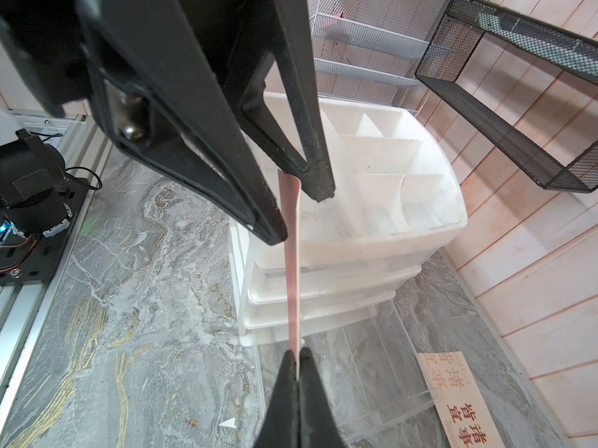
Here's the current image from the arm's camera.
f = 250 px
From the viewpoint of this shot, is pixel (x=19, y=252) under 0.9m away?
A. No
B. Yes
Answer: B. Yes
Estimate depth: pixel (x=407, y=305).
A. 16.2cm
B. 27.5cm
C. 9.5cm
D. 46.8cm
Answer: D. 46.8cm
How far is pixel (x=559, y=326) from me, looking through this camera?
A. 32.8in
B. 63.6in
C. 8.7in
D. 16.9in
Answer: D. 16.9in
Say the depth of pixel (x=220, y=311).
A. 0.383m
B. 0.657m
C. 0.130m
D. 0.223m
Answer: A. 0.383m
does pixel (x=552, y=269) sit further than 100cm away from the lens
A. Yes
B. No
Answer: B. No
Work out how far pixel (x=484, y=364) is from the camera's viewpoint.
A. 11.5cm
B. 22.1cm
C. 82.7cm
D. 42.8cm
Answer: D. 42.8cm
